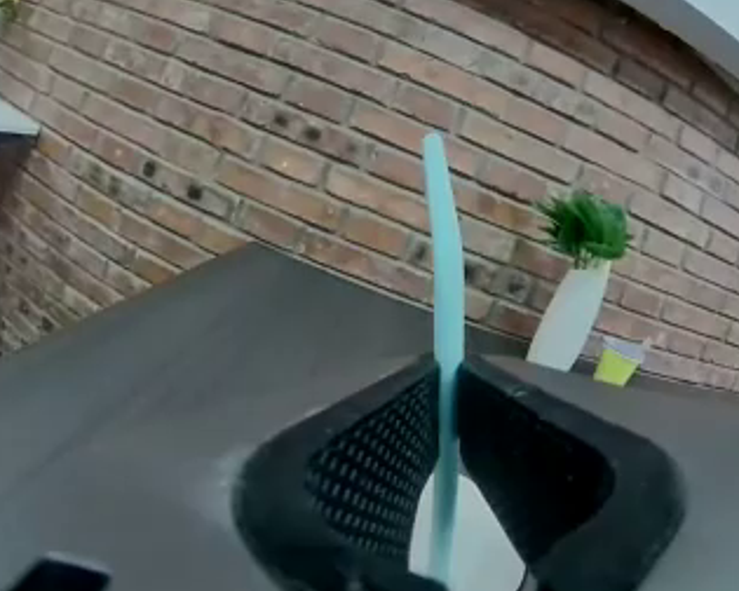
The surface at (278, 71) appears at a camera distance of 54.7 centimeters.
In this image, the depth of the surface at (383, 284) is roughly 64.9 centimeters.
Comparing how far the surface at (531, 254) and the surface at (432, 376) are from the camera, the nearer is the surface at (432, 376).
